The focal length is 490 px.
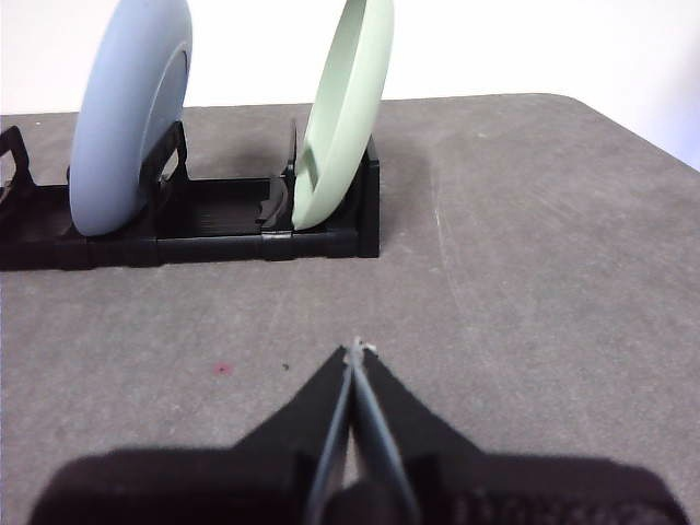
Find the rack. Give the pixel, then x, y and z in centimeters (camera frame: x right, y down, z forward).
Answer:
[220, 224], at (-11.8, -3.1, 41.9)

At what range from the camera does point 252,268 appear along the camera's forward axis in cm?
37.4

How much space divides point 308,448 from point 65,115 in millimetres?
746

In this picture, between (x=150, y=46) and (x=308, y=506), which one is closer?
(x=308, y=506)

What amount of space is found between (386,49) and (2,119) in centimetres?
61.7

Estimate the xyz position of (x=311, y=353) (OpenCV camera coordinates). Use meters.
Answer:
(-0.029, 0.056, 0.298)

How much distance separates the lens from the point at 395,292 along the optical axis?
34.9 cm

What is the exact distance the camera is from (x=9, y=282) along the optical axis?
13.97 inches

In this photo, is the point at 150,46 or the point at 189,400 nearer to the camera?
the point at 189,400

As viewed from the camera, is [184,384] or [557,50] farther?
[557,50]

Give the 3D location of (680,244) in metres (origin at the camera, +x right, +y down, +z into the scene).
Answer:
(0.259, -0.013, 0.398)

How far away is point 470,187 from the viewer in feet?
1.600

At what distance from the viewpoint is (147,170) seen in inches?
13.60

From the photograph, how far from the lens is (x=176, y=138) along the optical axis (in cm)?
41.0

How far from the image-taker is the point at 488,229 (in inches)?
16.54

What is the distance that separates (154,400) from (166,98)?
0.212 m

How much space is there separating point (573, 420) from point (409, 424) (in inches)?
8.41

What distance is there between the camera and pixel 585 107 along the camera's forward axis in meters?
0.701
